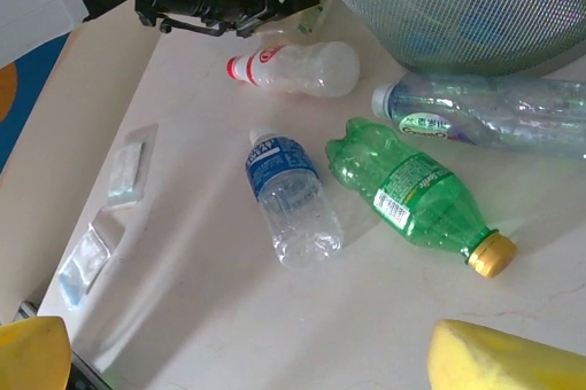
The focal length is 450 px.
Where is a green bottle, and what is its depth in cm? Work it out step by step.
Location: (413, 196)
Edge pixels: (344, 137), (506, 267)
Apparent size = √((506 - 344)² + (267 - 137)²) = 208 px
Actual size ≈ 15.5 cm
Distance from the camera = focal length · actual size / apparent size = 450 · 15.5 / 208 = 33.5 cm
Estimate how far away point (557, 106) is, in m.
0.298
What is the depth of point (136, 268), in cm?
60.3
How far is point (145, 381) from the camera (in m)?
0.511
